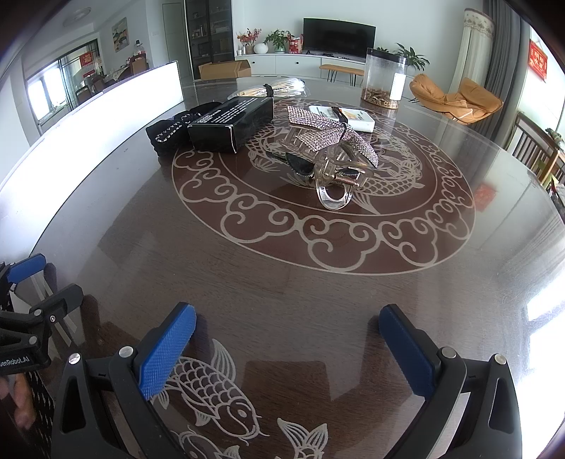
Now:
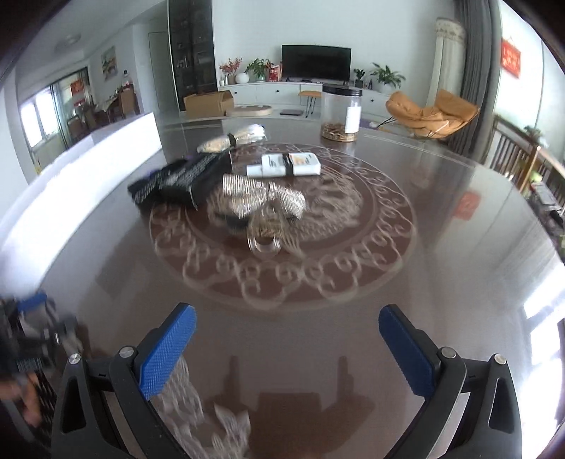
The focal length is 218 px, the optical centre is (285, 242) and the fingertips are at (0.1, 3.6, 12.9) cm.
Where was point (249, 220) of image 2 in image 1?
[315, 164]
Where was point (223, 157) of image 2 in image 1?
[265, 102]
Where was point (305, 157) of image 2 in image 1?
[356, 113]
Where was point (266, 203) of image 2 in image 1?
[339, 144]
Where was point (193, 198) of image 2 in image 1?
[233, 138]
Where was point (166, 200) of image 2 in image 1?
[194, 144]
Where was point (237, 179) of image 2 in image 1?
[303, 113]
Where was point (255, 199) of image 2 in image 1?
[327, 136]
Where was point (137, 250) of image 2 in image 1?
[154, 205]
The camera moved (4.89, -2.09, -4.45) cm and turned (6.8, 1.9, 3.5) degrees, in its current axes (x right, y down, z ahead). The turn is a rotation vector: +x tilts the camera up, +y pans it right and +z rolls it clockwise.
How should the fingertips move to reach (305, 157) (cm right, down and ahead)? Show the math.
In image 1: (356, 113)
Lens distortion: too large to triangulate
Depth by eye: about 32.1 cm
Right of the camera: about 3.0 cm
Down from the camera: about -13.3 cm
From the fingertips = (right, down, depth) - fingertips = (3.0, -13.3, 32.1) - (0.1, 3.6, 12.9) = (2.9, -16.9, 19.2) cm
Is that point where the fingertips would close? no
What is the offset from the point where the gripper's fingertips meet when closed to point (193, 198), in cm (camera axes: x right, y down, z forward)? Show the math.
In image 1: (233, 138)
Lens distortion: too large to triangulate
Depth by eye: about 24.9 cm
Right of the camera: about -11.5 cm
Down from the camera: about -5.5 cm
From the fingertips = (right, down, depth) - fingertips = (-11.5, -5.5, 24.9) - (0.1, 3.6, 12.9) = (-11.6, -9.1, 12.0) cm
Is that point where the fingertips would close? no
